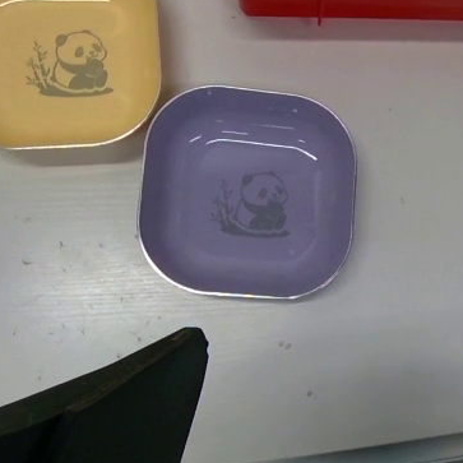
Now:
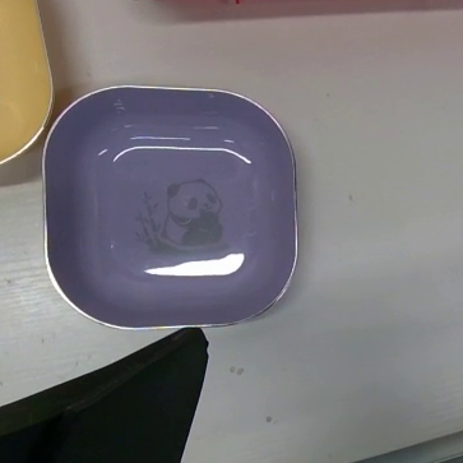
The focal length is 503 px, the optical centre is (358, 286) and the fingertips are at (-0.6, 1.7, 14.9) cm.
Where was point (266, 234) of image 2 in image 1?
[324, 226]
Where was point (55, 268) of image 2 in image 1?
[143, 236]
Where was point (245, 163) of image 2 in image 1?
[313, 162]
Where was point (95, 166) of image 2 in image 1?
[185, 153]
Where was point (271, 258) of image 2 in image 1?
[325, 247]
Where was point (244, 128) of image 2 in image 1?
[315, 130]
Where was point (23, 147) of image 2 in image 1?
[129, 131]
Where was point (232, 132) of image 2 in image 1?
[305, 133]
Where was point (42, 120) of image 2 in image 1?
[147, 110]
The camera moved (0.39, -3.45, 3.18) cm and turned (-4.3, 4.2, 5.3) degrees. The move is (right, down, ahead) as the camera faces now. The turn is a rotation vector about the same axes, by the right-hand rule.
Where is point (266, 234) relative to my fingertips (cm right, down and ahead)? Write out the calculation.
Same point in image 1: (324, 226)
Lens distortion: small
With the camera's turn undone = (324, 226) rotated by (4.3, -4.2, -5.3) degrees = (279, 192)
Parallax in y = 192 - 234 = -42 px
Pixels from centre = 192 - 286 = -94 px
Depth = (focal length · move down - pixels from centre · move ahead) / parallax = (503 · (-3.45) - (-94) · 3.18) / (-42) = (-1735.35 - (-298.92)) / (-42) = -1436.43 / (-42) = 34.2 cm
Right of the camera = (x - centre x) · depth / focal length = (266 - 358) · 34.2 / 503 = -6.3 cm
Down from the camera = (y - centre y) · depth / focal length = (234 - 286) · 34.2 / 503 = -3.5 cm
Offset = (right, down, depth) - fingertips = (-6.3, -3.5, 34.2) - (-0.6, 1.7, 14.9) = (-5.7, -5.2, 19.3) cm
Between the fingers? no
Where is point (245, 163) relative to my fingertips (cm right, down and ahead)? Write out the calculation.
Same point in image 1: (313, 162)
Lens distortion: small
With the camera's turn undone = (313, 162) rotated by (4.3, -4.2, -5.3) degrees = (261, 126)
Parallax in y = 126 - 163 = -37 px
Pixels from centre = 126 - 286 = -160 px
Depth = (focal length · move down - pixels from centre · move ahead) / parallax = (503 · (-3.45) - (-160) · 3.18) / (-37) = (-1735.35 - (-508.8)) / (-37) = -1226.55 / (-37) = 33.1 cm
Right of the camera = (x - centre x) · depth / focal length = (245 - 358) · 33.1 / 503 = -7.4 cm
Down from the camera = (y - centre y) · depth / focal length = (163 - 286) · 33.1 / 503 = -8.1 cm
Offset = (right, down, depth) - fingertips = (-7.4, -8.1, 33.1) - (-0.6, 1.7, 14.9) = (-6.8, -9.8, 18.2) cm
Between the fingers? no
